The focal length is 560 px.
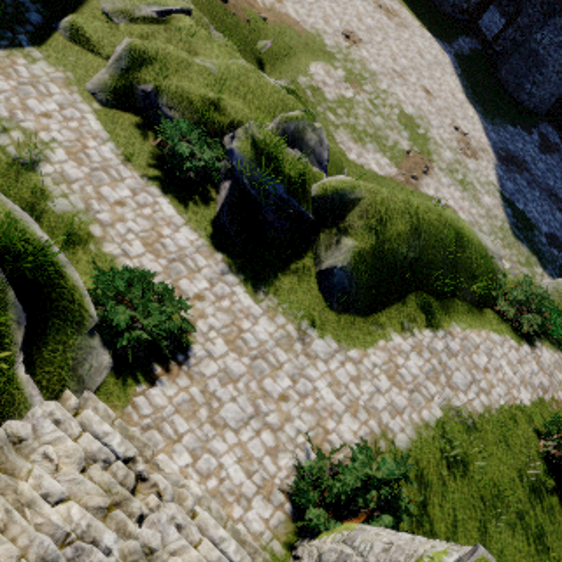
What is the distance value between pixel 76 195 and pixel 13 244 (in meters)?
3.61

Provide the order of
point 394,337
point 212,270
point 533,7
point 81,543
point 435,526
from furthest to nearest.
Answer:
point 533,7 → point 394,337 → point 212,270 → point 435,526 → point 81,543

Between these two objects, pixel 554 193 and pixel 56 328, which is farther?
pixel 554 193

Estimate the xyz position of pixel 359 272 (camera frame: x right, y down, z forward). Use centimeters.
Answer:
(198, -20, 1365)

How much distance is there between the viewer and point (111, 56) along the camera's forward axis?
51.0ft

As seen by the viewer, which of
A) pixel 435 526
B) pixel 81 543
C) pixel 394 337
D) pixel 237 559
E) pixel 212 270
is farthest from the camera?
pixel 394 337

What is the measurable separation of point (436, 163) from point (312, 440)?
56.2ft

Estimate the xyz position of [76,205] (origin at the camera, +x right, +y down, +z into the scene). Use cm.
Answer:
(-419, -155, 1231)

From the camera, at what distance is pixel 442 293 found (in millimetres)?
15527

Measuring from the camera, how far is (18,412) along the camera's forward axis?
838 centimetres

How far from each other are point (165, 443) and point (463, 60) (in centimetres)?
3100

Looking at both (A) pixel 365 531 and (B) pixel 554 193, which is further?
(B) pixel 554 193

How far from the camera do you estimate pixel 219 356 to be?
453 inches

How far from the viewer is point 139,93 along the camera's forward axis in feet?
48.1

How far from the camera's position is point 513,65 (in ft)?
111

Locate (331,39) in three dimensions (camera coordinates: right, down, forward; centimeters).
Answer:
(245, -1113, 2598)

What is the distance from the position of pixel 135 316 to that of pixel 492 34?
37.2m

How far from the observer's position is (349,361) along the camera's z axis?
41.8 ft

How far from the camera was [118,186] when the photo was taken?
515 inches

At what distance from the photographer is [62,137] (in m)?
13.3

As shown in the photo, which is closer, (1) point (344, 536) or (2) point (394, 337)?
(1) point (344, 536)

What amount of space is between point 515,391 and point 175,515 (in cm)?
1004

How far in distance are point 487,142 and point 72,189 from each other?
22540 mm
